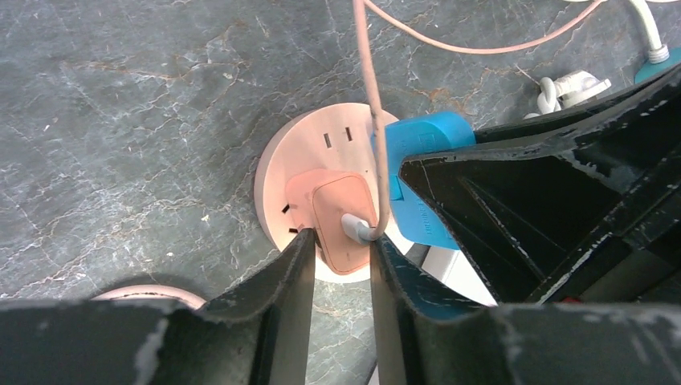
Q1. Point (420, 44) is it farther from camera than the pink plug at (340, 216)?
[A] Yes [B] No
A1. [A] Yes

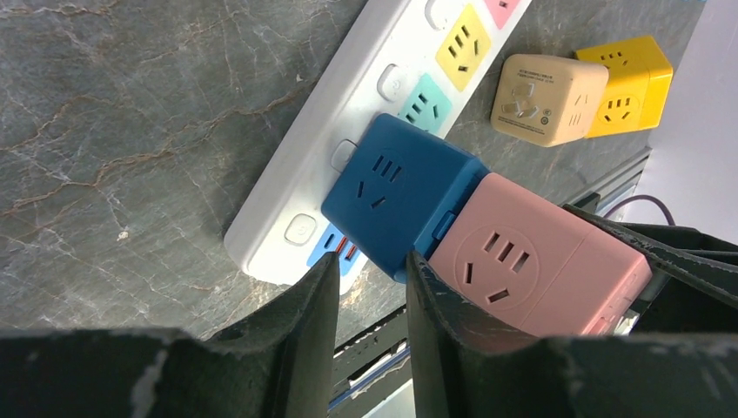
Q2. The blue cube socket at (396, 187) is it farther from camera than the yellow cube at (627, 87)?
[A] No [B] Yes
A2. [A] No

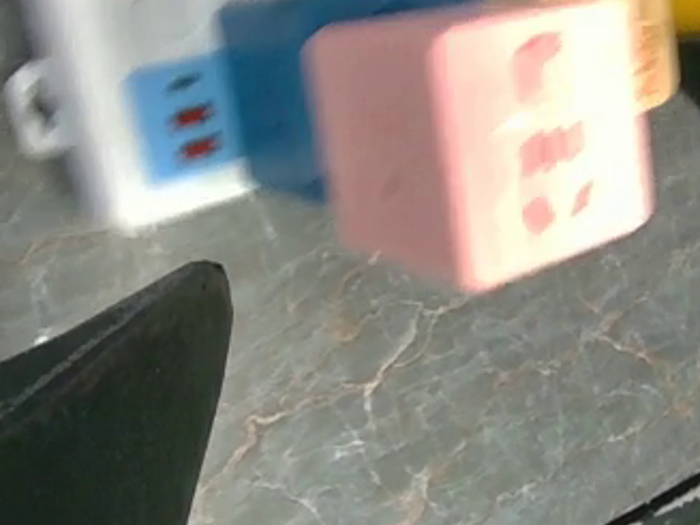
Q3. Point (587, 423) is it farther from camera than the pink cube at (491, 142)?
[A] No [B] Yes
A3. [B] Yes

